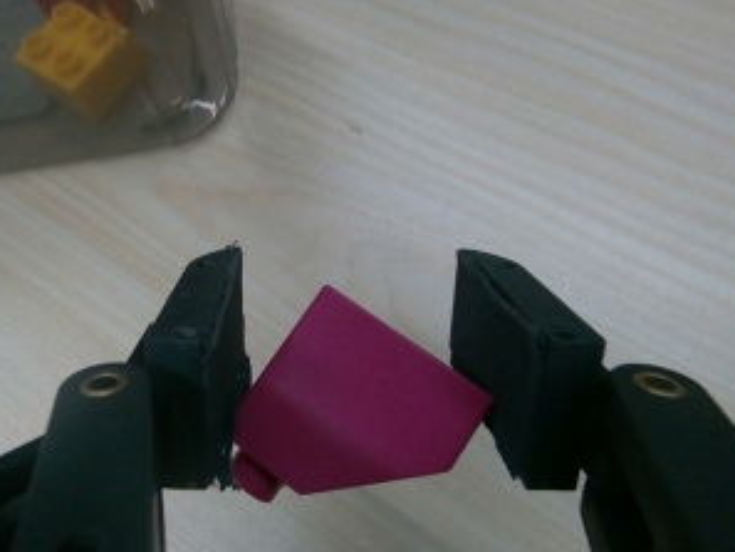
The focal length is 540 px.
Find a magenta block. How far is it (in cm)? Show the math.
Location: (360, 414)
Endpoints: (263, 372), (417, 476)
Apparent span = sqrt((417 - 263)^2 + (476 - 372)^2) = 186 px
Physical span: about 2.9 cm
Depth = focal length * physical span / apparent span = 540 * 2.9 / 186 = 8.4 cm
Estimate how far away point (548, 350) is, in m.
0.071
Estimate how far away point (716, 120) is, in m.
0.188
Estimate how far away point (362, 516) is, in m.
0.155
